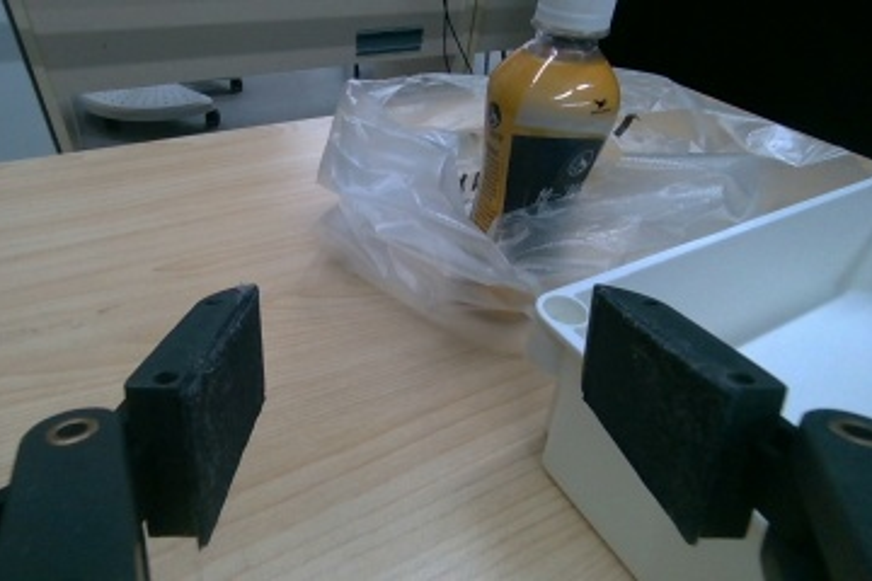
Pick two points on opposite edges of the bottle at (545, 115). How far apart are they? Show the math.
True size ≈ 5.5 cm
Edge pixels: (487, 108), (614, 125)
Apparent size = sqrt((614 - 487)^2 + (125 - 108)^2) = 128 px
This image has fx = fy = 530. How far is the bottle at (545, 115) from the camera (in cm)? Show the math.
Depth = focal length * true size / apparent size = 530 * 5.5 / 128 = 22.8 cm
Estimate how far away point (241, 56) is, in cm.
135.2
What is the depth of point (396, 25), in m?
1.479
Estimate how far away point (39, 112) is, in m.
1.207
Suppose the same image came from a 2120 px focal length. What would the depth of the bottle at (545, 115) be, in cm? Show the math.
Depth = focal length * true size / apparent size = 2120 * 5.5 / 128 = 91.1 cm
